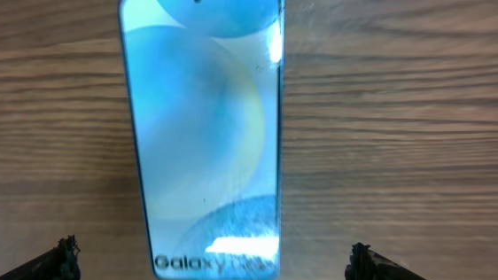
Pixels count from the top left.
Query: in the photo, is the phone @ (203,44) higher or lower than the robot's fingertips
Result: higher
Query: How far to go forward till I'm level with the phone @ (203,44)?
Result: about 7.1 centimetres
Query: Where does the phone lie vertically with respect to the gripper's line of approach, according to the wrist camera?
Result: 6.2 centimetres up
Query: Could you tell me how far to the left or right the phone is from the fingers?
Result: 0.6 centimetres to the left
